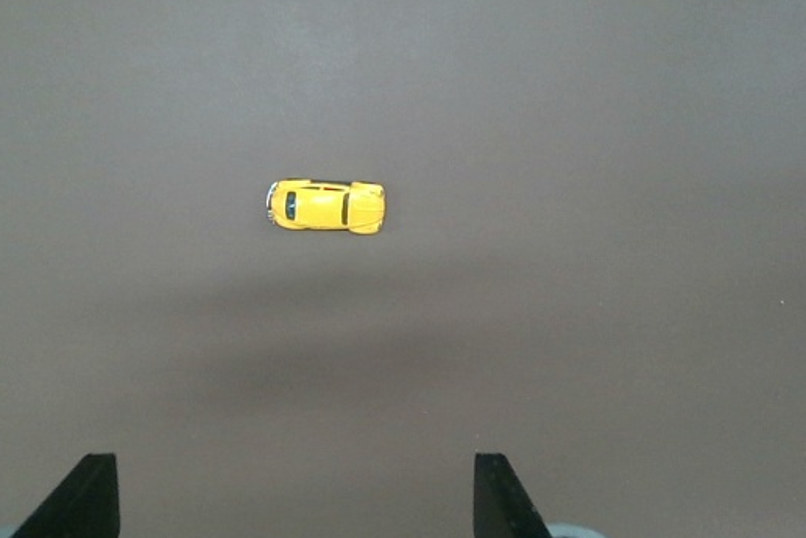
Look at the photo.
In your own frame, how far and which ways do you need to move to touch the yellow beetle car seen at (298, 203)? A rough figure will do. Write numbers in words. Left: three centimetres, up: six centimetres, forward: thirty-nine centimetres.
